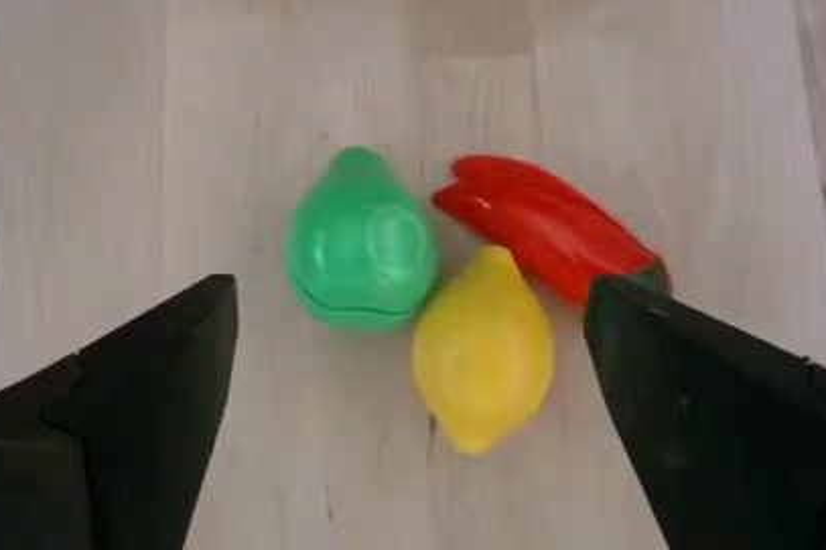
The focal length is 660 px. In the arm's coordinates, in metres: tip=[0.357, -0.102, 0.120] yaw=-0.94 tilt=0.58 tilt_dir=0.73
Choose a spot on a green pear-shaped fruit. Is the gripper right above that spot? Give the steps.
Green pear-shaped fruit: pixel (362, 244)
Going straight down, the gripper lands at: (389, 323)
Offset right in the picture ~ -0.008 m
Offset up in the picture ~ 0.022 m
Picture right, in the arm's axes = (cos(yaw), sin(yaw)) = (cos(-0.94), sin(-0.94)) = (0.590, -0.808)
Picture up, in the arm's axes = (-sin(yaw), cos(yaw)) = (0.808, 0.590)
Move = offset right * picture right + offset up * picture up = -0.008 * (0.590, -0.808) + 0.022 * (0.808, 0.590) = (0.013, 0.019) m
Target = tip + move = (0.357, -0.102) + (0.013, 0.019) = (0.370, -0.083) m
Length of the move = sqrt(0.013**2 + 0.019**2) = 0.023 m
Lined up (within 0.02 m)? 0.023 >= 0.02, so no
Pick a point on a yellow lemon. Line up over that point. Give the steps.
Yellow lemon: pixel (484, 335)
Going straight down, the gripper lands at: (389, 323)
Offset right in the picture ~ 0.026 m
Offset up in the picture ~ -0.003 m
Picture right, in the arm's axes = (cos(yaw), sin(yaw)) = (cos(-0.94), sin(-0.94)) = (0.590, -0.808)
Picture up, in the arm's axes = (-sin(yaw), cos(yaw)) = (0.808, 0.590)
Move = offset right * picture right + offset up * picture up = 0.026 * (0.590, -0.808) + (-0.003) * (0.808, 0.590) = (0.013, -0.023) m
Target = tip + move = (0.357, -0.102) + (0.013, -0.023) = (0.370, -0.125) m
Length of the move = sqrt(0.013**2 + (-0.023)**2) = 0.026 m
Lined up before the move (within 0.02 m)? 0.026 >= 0.02, so no
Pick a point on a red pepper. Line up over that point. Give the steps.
Red pepper: pixel (512, 201)
Going straight down, the gripper lands at: (389, 323)
Offset right in the picture ~ 0.040 m
Offset up in the picture ~ 0.040 m
Picture right, in the arm's axes = (cos(yaw), sin(yaw)) = (cos(-0.94), sin(-0.94)) = (0.590, -0.808)
Picture up, in the arm's axes = (-sin(yaw), cos(yaw)) = (0.808, 0.590)
Move = offset right * picture right + offset up * picture up = 0.040 * (0.590, -0.808) + 0.040 * (0.808, 0.590) = (0.056, -0.009) m
Target = tip + move = (0.357, -0.102) + (0.056, -0.009) = (0.413, -0.111) m
Length of the move = sqrt(0.056**2 + (-0.009)**2) = 0.057 m
Lined up before the move (within 0.02 m)? 0.057 >= 0.02, so no
